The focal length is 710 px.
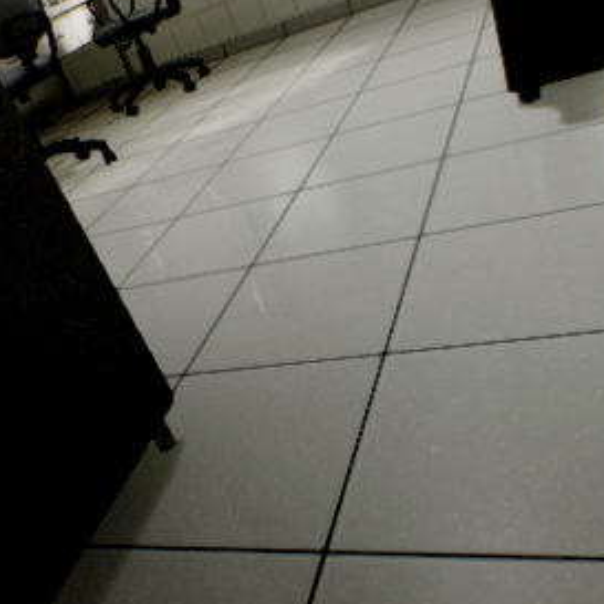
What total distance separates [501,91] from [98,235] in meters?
1.62

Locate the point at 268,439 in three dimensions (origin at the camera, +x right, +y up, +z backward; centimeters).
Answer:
(-7, -27, -136)

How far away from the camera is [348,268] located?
185 cm

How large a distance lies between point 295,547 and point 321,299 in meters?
0.76

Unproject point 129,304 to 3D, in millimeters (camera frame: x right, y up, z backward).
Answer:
(-530, -12, -2141)

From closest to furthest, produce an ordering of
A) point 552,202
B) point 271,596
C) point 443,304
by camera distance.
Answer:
1. point 271,596
2. point 443,304
3. point 552,202

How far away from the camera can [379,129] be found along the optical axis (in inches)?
107

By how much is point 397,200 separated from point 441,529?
1.24 metres

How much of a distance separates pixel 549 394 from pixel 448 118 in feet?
5.15

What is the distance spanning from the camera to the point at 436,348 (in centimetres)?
143

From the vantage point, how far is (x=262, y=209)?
2.44 meters

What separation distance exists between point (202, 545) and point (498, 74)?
225 cm

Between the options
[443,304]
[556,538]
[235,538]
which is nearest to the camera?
[556,538]

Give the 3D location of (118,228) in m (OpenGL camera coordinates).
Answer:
(-0.73, 0.28, -2.80)

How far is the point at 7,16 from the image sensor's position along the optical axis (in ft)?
11.8

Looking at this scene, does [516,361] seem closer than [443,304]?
Yes

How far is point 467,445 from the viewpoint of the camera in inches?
46.2

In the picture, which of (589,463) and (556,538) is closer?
(556,538)

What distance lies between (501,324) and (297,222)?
3.11 feet

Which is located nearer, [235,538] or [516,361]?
[235,538]

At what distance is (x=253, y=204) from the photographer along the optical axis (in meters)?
2.50

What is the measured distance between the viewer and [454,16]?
387 centimetres

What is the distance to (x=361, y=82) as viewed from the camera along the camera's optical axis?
3387mm
